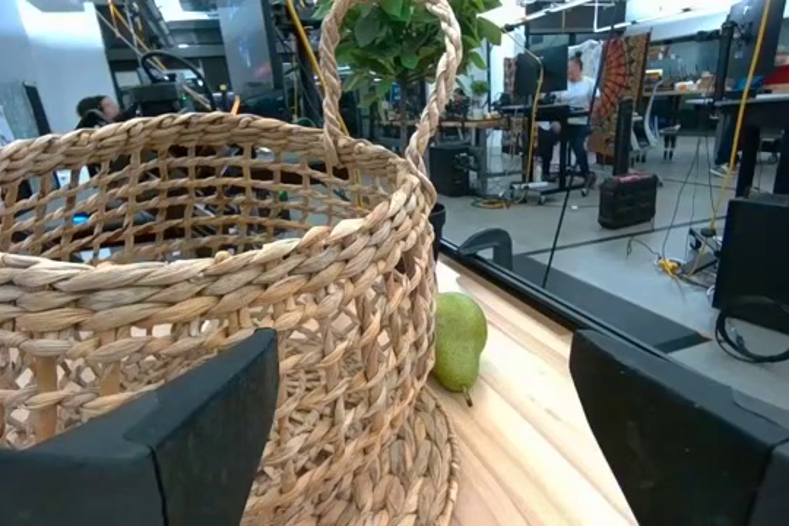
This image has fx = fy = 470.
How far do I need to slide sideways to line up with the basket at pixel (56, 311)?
left by 11.8 cm
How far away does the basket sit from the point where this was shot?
about 15.1 cm
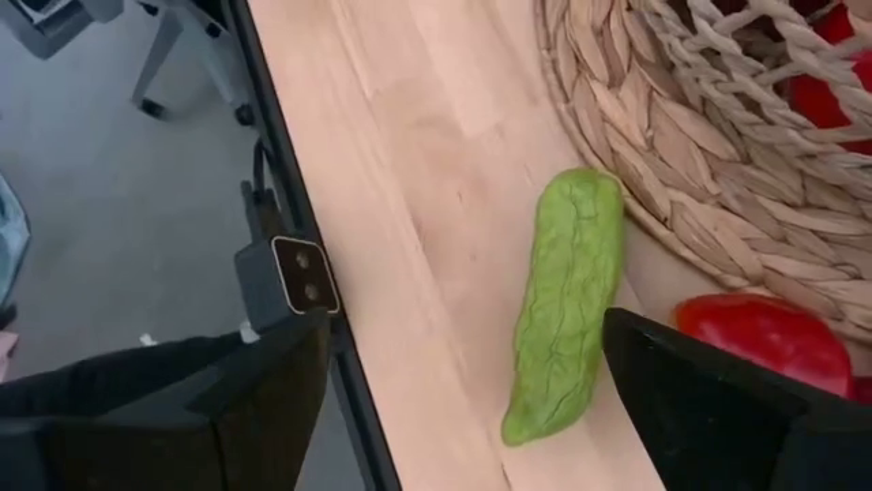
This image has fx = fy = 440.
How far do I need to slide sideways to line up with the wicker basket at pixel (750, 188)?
right by 13.2 cm
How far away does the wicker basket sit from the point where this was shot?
about 19.7 cm
